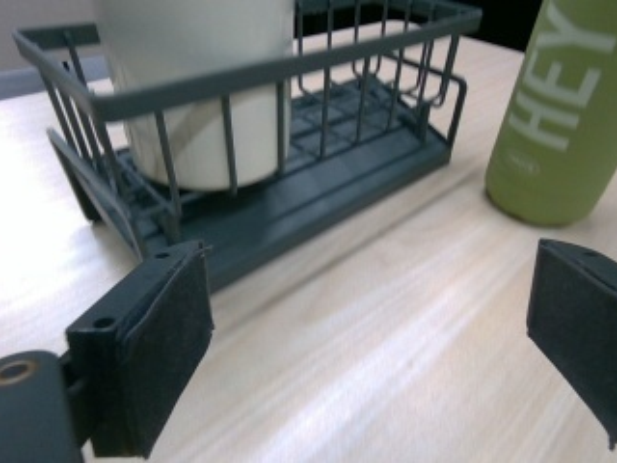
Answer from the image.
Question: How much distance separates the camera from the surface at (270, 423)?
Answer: 159 millimeters.

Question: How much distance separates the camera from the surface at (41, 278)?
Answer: 215 millimeters.

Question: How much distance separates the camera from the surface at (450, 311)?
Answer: 200 millimeters.

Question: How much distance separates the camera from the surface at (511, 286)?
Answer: 213 millimeters.

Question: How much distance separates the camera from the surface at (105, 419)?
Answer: 67 millimeters.

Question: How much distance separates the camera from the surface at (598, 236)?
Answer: 247 millimeters.

